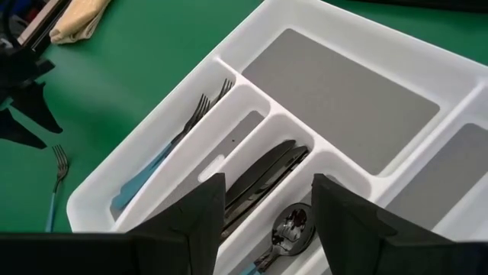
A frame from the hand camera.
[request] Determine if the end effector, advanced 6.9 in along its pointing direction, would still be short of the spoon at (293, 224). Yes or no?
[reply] No.
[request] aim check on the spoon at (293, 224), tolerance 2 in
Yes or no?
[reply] No.
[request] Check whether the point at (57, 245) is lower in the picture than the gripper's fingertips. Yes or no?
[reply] Yes.
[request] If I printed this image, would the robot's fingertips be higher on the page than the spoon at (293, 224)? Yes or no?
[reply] Yes.
